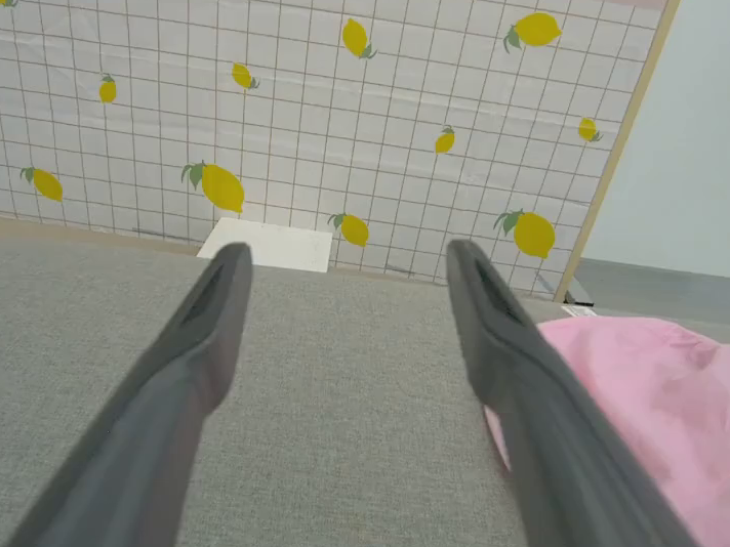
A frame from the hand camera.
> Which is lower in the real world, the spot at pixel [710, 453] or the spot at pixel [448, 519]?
the spot at pixel [448, 519]
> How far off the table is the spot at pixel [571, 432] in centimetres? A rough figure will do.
approx. 18 centimeters
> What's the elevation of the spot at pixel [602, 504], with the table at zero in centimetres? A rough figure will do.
approx. 18 centimeters
